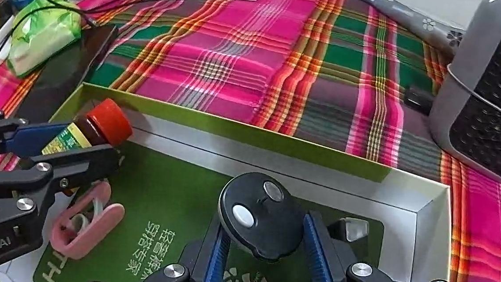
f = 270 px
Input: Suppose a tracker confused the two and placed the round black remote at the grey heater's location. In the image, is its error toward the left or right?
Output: right
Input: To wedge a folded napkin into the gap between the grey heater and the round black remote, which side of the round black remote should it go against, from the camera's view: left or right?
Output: right
